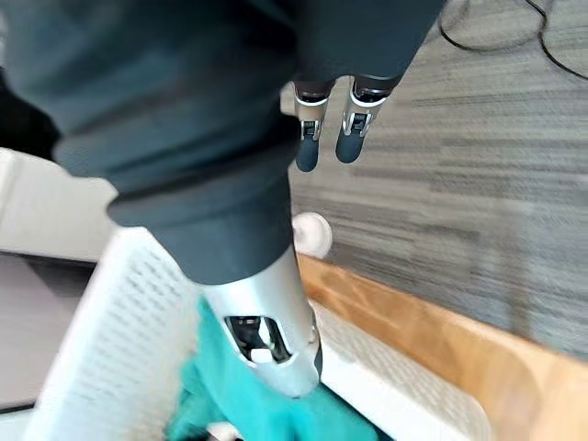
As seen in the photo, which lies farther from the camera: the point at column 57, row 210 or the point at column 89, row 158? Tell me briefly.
The point at column 57, row 210 sits farther back.
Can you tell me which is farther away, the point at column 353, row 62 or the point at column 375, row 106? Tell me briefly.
The point at column 375, row 106, by depth.
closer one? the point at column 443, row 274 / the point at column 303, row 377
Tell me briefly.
Pretty sure it's the point at column 303, row 377.
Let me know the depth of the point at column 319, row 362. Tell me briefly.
Somewhere near 9.9 cm.
